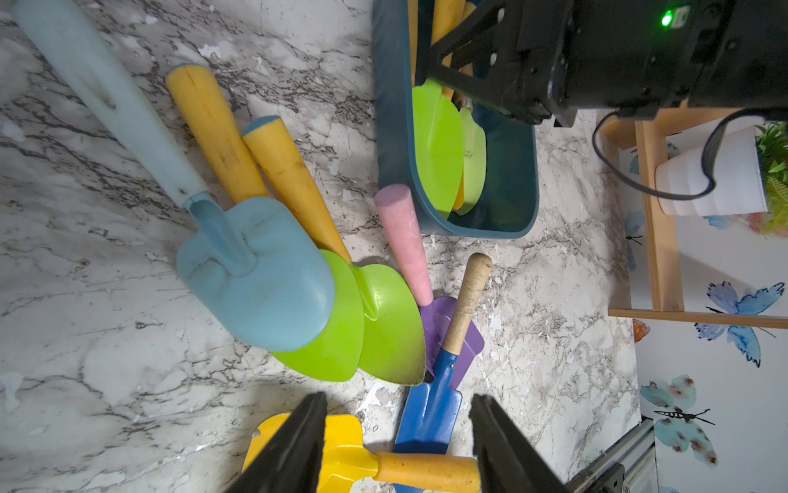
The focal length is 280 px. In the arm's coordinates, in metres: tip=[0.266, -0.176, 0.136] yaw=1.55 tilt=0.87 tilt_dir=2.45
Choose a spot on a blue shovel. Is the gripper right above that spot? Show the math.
Blue shovel: at (250, 264)
Spot straight below the gripper: (296, 356)
Offset right in the image: about -0.035 m
Offset up in the image: about 0.053 m
Image right, in the arm's axes = (cos(yaw), sin(yaw)) = (cos(1.55), sin(1.55)) = (0.021, 1.000)
Image up, in the arm's axes = (-sin(yaw), cos(yaw)) = (-1.000, 0.021)
Move = offset right * image right + offset up * image up = -0.035 * (0.021, 1.000) + 0.053 * (-1.000, 0.021) = (-0.054, -0.034) m
New position = tip + move = (0.266, -0.176) + (-0.054, -0.034) = (0.212, -0.210) m
Length of the move = sqrt((-0.054)^2 + (-0.034)^2) = 0.064 m
Lined up (within 0.02 m)? 0.064 >= 0.02, so no
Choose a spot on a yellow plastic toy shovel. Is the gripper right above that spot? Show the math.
Yellow plastic toy shovel: at (425, 471)
Spot straight below the gripper: (296, 356)
Offset right in the image: about 0.103 m
Offset up in the image: about -0.091 m
Image right, in the arm's axes = (cos(yaw), sin(yaw)) = (cos(1.55), sin(1.55)) = (0.021, 1.000)
Image up, in the arm's axes = (-sin(yaw), cos(yaw)) = (-1.000, 0.021)
Move = offset right * image right + offset up * image up = 0.103 * (0.021, 1.000) + (-0.091) * (-1.000, 0.021) = (0.093, 0.101) m
New position = tip + move = (0.266, -0.176) + (0.093, 0.101) = (0.359, -0.075) m
Length of the move = sqrt(0.093^2 + 0.101^2) = 0.137 m
Lined up (within 0.02 m)? 0.137 >= 0.02, so no
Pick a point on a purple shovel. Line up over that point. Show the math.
Purple shovel: at (392, 199)
Spot straight below the gripper: (296, 356)
Offset right in the image: about 0.039 m
Offset up in the image: about 0.095 m
Image right, in the arm's axes = (cos(yaw), sin(yaw)) = (cos(1.55), sin(1.55)) = (0.021, 1.000)
Image up, in the arm's axes = (-sin(yaw), cos(yaw)) = (-1.000, 0.021)
Move = offset right * image right + offset up * image up = 0.039 * (0.021, 1.000) + 0.095 * (-1.000, 0.021) = (-0.094, 0.041) m
New position = tip + move = (0.266, -0.176) + (-0.094, 0.041) = (0.172, -0.135) m
Length of the move = sqrt((-0.094)^2 + 0.041^2) = 0.103 m
Lined up before the move (within 0.02 m)? 0.103 >= 0.02, so no
